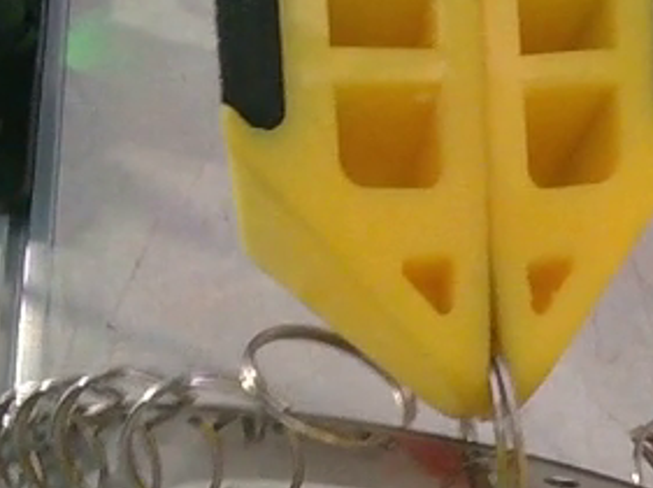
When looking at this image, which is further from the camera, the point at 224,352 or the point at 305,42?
the point at 224,352

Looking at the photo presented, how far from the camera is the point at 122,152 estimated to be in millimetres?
429

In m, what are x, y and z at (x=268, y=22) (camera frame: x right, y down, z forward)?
(-0.005, -0.021, 0.086)

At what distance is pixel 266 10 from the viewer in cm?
8.6

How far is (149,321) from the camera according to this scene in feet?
1.249

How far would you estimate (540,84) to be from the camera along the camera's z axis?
8.9 cm

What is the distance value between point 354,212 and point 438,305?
13mm

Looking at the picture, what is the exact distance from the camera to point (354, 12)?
0.091 metres

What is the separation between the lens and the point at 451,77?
0.088 m

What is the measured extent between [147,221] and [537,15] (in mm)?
330

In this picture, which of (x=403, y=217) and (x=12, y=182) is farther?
(x=12, y=182)

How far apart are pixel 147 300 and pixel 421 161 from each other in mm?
306

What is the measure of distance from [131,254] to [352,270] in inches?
12.64

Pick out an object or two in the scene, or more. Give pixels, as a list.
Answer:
- keyring (319,433)

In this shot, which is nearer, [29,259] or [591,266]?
[591,266]

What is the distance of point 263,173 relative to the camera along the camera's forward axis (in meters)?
0.087

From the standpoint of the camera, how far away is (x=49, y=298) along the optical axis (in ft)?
1.272

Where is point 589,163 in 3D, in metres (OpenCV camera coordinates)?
(0.028, -0.009, 0.096)
